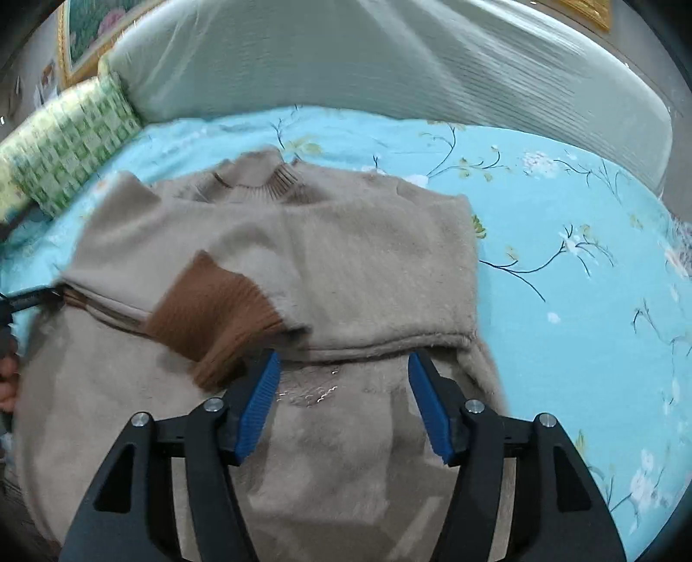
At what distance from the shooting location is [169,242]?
19.0 cm

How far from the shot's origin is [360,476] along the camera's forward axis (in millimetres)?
102

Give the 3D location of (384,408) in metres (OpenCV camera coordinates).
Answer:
(0.018, 0.060, 0.123)

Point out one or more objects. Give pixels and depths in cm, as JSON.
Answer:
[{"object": "brown cuff", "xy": [216, 311], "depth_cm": 13.0}, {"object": "sweater", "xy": [346, 251], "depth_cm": 18.8}]

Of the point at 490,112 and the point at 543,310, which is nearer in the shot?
the point at 543,310

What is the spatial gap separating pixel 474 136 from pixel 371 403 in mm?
384

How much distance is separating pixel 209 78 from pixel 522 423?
61.0cm

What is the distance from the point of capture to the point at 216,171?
254mm

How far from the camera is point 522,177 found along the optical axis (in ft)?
0.859

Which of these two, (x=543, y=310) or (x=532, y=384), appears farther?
(x=543, y=310)

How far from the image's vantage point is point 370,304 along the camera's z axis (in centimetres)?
15.5

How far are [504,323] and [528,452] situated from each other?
11.8 cm

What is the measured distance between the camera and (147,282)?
164mm

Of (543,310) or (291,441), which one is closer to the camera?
(291,441)

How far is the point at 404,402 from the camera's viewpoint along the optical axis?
0.408 ft

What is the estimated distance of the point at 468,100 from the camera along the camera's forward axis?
31.6 cm

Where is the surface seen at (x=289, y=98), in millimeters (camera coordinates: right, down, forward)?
(-101, -327, 370)

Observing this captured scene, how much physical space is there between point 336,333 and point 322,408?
0.041 metres
